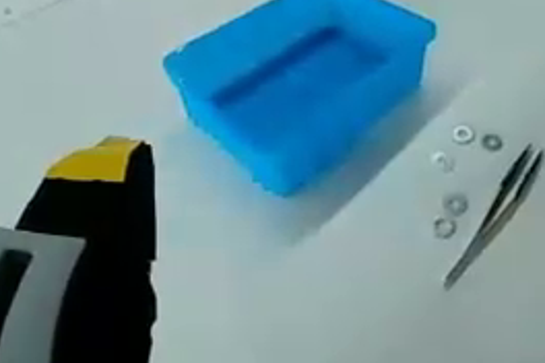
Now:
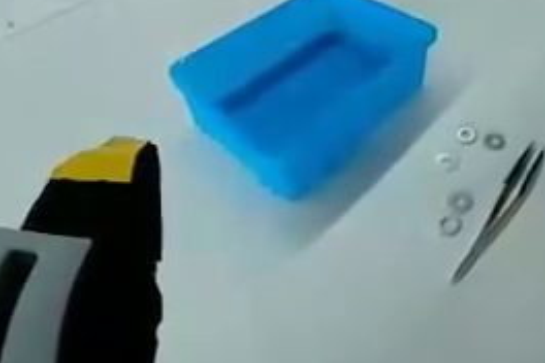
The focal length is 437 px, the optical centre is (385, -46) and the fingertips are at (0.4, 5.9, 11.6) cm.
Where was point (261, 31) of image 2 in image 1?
[257, 25]
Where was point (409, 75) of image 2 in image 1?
[407, 72]
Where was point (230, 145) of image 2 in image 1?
[223, 140]
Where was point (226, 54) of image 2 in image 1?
[221, 47]
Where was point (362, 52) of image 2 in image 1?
[359, 48]
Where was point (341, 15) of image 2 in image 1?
[340, 10]
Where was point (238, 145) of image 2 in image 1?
[232, 140]
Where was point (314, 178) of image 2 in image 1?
[308, 174]
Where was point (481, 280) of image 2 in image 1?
[476, 282]
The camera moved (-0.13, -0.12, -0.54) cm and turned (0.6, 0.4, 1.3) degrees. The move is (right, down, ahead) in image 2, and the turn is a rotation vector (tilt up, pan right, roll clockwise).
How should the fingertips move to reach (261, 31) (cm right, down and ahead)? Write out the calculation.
Match in image 1: (257, 25)
Lens distortion: small
Corrected for the turn = (257, 25) rotated by (-0.6, -0.4, -1.3) degrees = (255, 33)
Disparity in x = 255 − 261 = -6 px, too small to triangulate
Estimated depth ≈ 33.1 cm
Right of the camera ≈ -9.8 cm
Down from the camera ≈ 6.1 cm
From the fingertips = (right, down, depth) − fingertips = (-9.8, 6.1, 33.1) − (0.4, 5.9, 11.6) = (-10.2, 0.2, 21.5) cm
Would the fingertips close on that exact spot? no
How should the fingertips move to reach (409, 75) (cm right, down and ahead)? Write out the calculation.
Match in image 1: (407, 72)
Lens distortion: small
Corrected for the turn = (407, 72) rotated by (-0.6, -0.4, -1.3) degrees = (407, 76)
Disparity in x = 407 − 409 = -2 px, too small to triangulate
Estimated depth ≈ 31.4 cm
Right of the camera ≈ 1.8 cm
Down from the camera ≈ 9.0 cm
From the fingertips = (right, down, depth) − fingertips = (1.8, 9.0, 31.4) − (0.4, 5.9, 11.6) = (1.4, 3.1, 19.8) cm
Would the fingertips close on that exact spot? no
